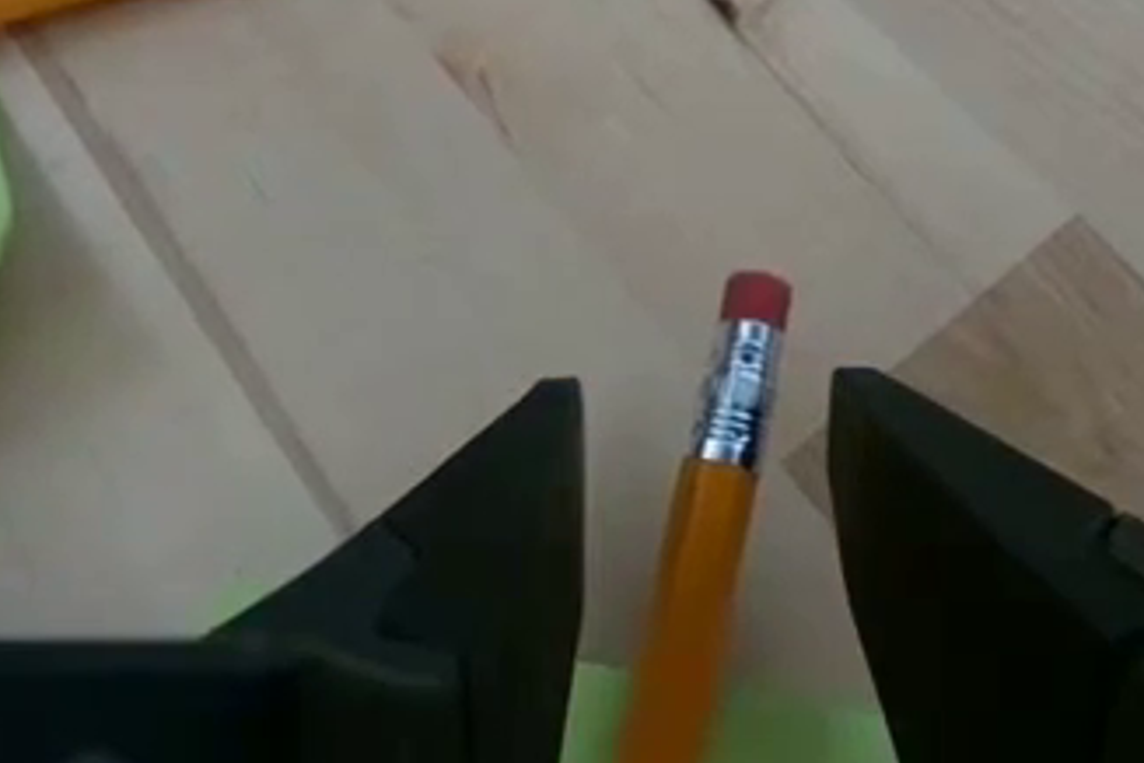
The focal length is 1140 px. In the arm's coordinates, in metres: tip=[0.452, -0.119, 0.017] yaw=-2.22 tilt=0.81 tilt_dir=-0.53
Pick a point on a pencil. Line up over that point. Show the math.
Pencil: pixel (704, 533)
Spot straight below the gripper: (717, 430)
Offset right in the picture ≈ -0.001 m
Offset up in the picture ≈ -0.010 m
Picture right, in the arm's axes = (cos(yaw), sin(yaw)) = (cos(-2.22), sin(-2.22)) = (-0.605, -0.797)
Picture up, in the arm's axes = (-sin(yaw), cos(yaw)) = (0.797, -0.605)
Move = offset right × picture right + offset up × picture up = -0.001 × (-0.605, -0.797) + (-0.010) × (0.797, -0.605) = (-0.007, 0.007) m
Goal = tip + move = (0.452, -0.119) + (-0.007, 0.007) = (0.445, -0.112) m
Distance to move = √((-0.007)² + 0.007²) = 0.010 m
Already lined up (within 0.02 m)? 0.010 < 0.02, so yes
